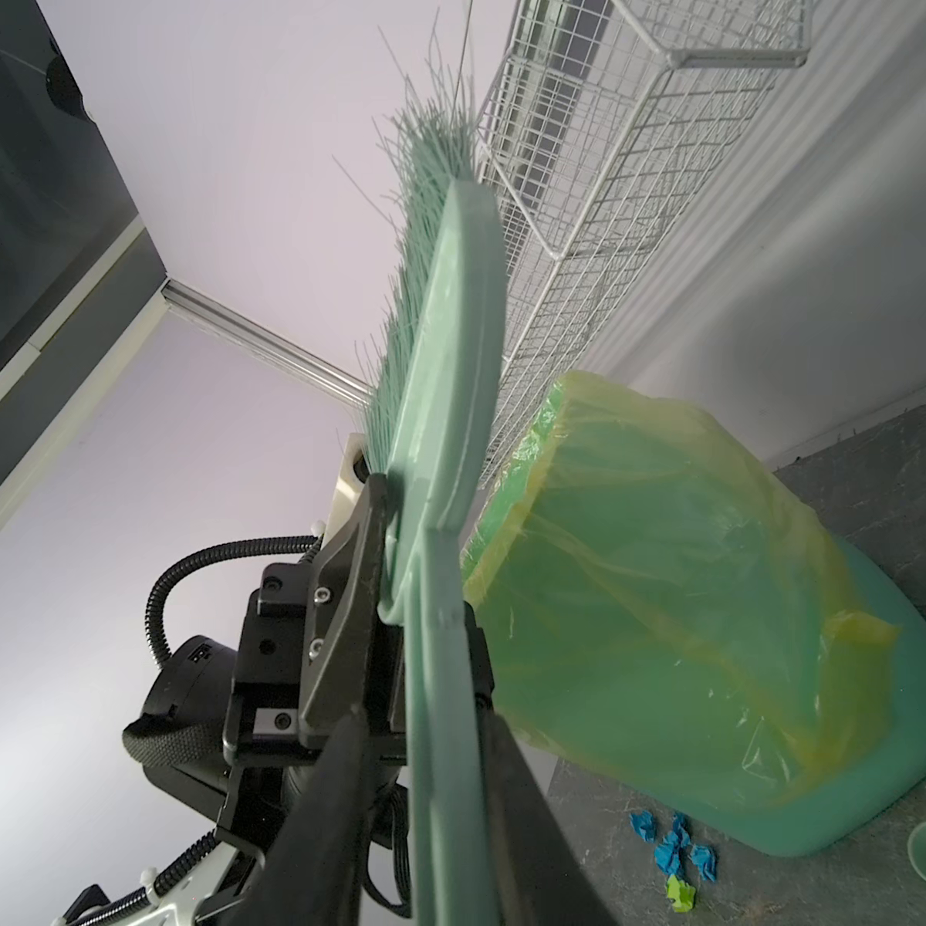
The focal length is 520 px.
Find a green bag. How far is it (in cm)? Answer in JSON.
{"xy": [692, 647], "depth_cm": 25.5}
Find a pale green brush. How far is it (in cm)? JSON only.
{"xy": [450, 336], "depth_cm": 10.2}
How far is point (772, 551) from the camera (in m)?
0.25
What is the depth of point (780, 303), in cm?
44.5
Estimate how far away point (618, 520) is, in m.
0.26
